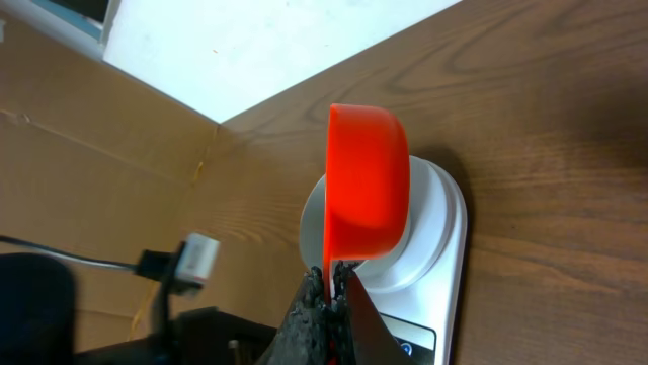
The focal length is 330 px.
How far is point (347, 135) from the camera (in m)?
0.10
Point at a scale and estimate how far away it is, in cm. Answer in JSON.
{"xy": [412, 288], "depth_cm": 28.8}
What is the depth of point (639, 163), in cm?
22.5
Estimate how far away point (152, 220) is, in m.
0.91
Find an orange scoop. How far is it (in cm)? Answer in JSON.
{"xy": [368, 155], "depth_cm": 9.4}
